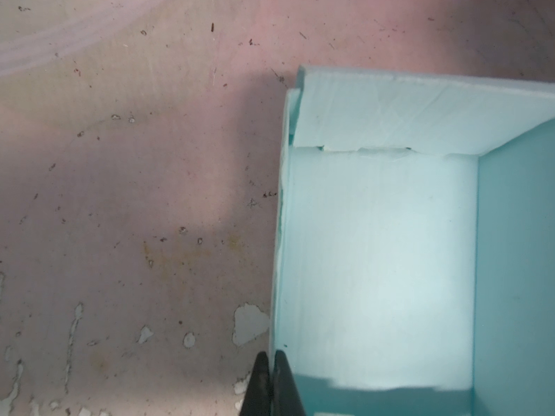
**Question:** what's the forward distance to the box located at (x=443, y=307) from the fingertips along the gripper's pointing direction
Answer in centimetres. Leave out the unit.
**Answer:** 2.6

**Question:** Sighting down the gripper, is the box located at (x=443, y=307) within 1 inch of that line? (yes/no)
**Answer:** No.

